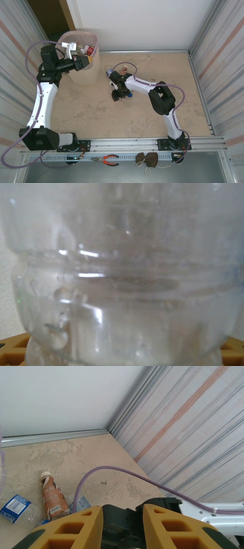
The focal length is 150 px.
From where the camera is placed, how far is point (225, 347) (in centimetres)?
6.3

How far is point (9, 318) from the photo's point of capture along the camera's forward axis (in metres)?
0.110

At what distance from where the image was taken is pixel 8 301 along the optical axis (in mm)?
106

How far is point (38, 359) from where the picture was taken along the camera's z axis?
55 mm

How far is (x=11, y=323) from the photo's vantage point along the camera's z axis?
0.111 meters

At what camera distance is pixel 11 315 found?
0.109 meters

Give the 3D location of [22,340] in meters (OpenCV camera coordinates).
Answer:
(-0.045, 0.030, 0.068)

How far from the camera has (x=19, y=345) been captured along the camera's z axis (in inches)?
2.52

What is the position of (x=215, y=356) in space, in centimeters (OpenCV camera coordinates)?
(3.5, 3.1, 5.6)

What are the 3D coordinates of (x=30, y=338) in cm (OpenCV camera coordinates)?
(-4.3, 3.1, 7.0)

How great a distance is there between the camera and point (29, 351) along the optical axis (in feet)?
0.194

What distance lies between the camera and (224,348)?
6.2 centimetres
